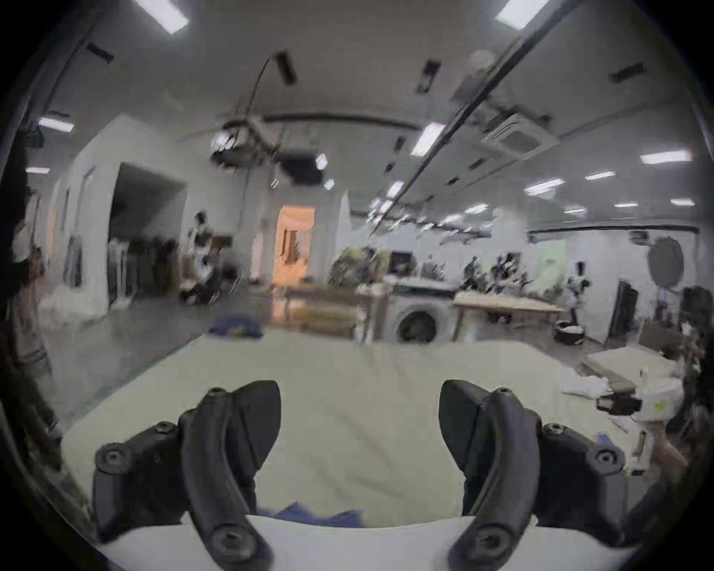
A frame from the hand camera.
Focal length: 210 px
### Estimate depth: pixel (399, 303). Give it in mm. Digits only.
1660

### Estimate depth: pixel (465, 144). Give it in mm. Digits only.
5449

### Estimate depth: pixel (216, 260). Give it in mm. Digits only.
4630

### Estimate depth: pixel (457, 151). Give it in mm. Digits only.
6014

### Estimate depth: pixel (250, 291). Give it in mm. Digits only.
4629

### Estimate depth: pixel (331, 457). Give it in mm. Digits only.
384

